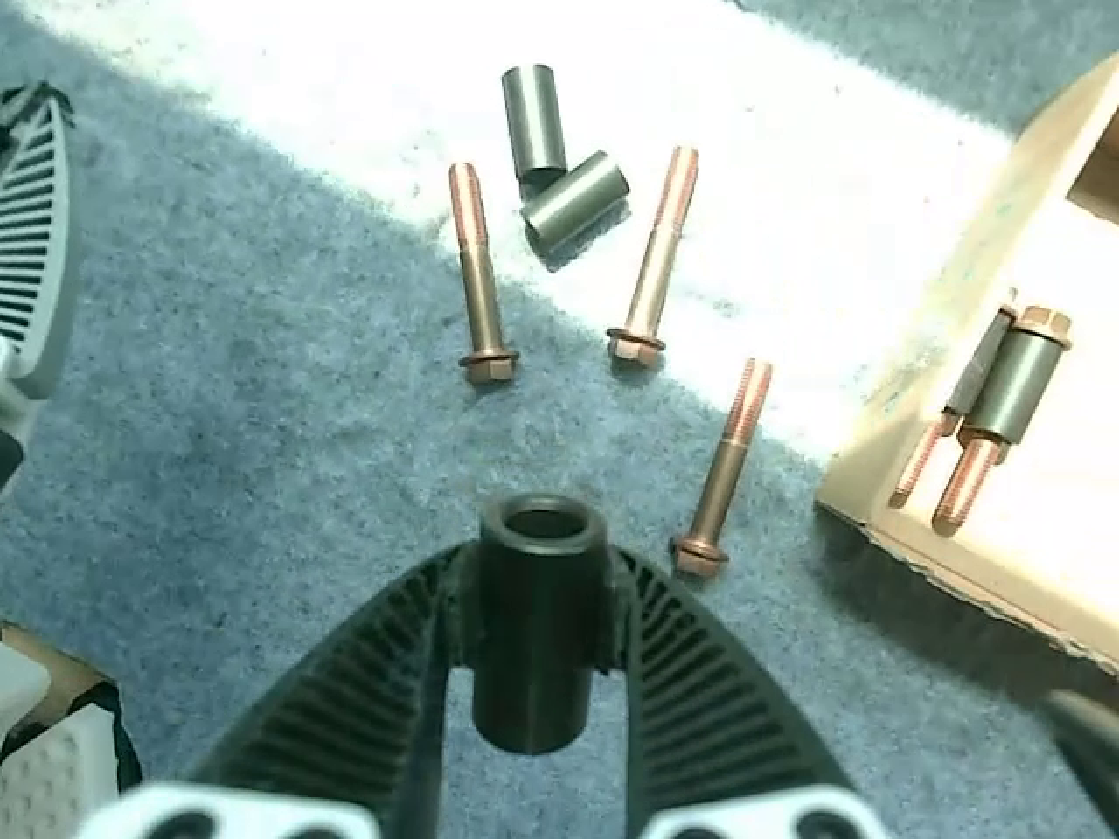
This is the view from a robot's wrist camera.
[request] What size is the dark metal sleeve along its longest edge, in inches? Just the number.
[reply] 1.5
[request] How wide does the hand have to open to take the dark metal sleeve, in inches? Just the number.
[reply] 0.7
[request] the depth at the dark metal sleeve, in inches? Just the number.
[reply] 4.6
